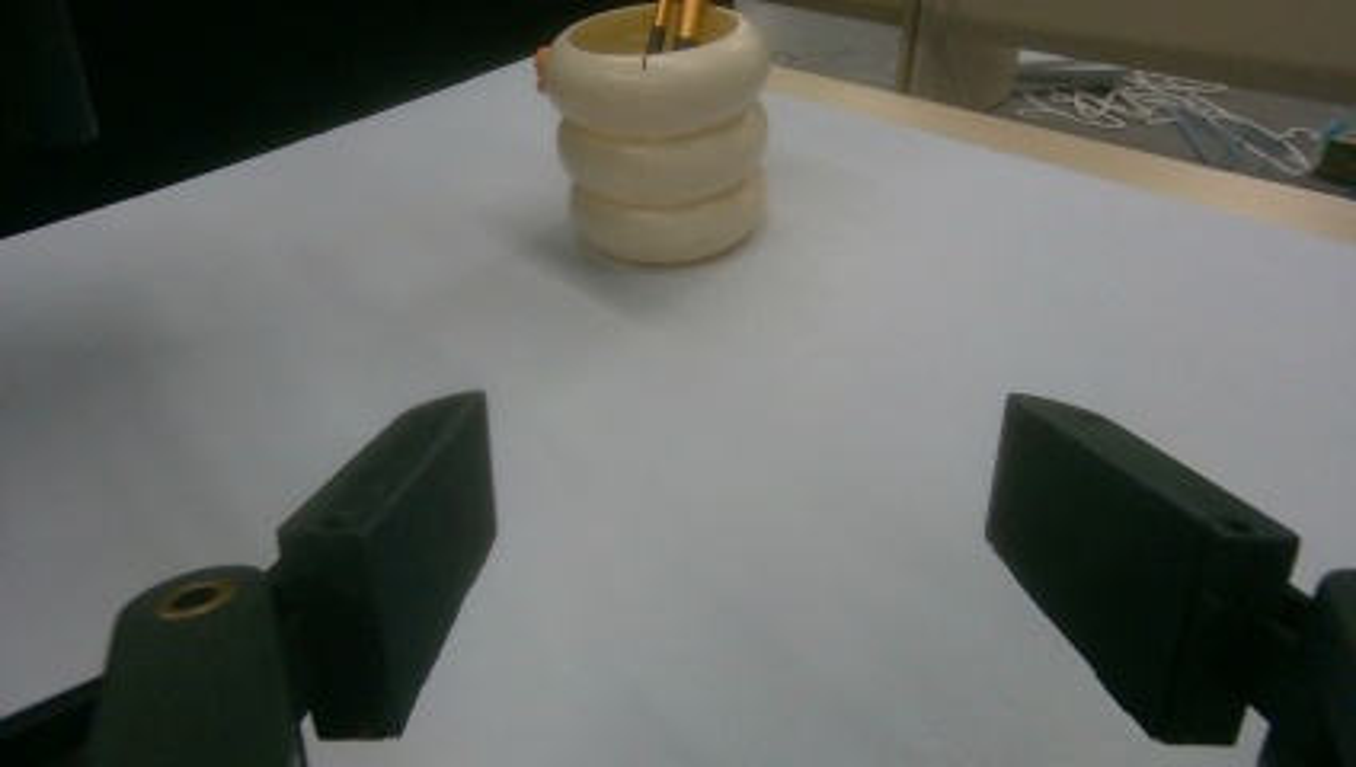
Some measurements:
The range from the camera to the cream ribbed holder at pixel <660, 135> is 294mm.
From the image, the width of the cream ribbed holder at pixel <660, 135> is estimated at 95mm.
